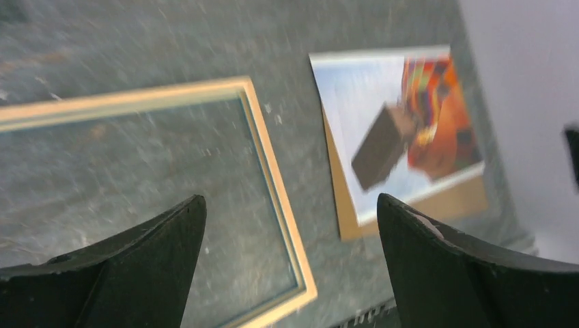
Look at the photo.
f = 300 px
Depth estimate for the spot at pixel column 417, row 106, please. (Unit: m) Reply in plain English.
The range from the camera to the spot at pixel column 417, row 106 is 0.616 meters.
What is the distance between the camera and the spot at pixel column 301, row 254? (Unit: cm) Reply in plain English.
Seen from the camera, the spot at pixel column 301, row 254 lies at a depth of 43.4 centimeters.
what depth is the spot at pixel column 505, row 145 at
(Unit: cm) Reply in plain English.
Relative to the camera, the spot at pixel column 505, row 145 sits at a depth of 74.8 centimeters.
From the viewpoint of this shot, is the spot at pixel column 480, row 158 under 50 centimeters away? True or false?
false
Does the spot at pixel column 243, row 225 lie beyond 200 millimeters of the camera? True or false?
true
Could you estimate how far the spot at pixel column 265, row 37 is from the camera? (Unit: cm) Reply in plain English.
The estimated depth of the spot at pixel column 265, row 37 from the camera is 48.3 centimeters.
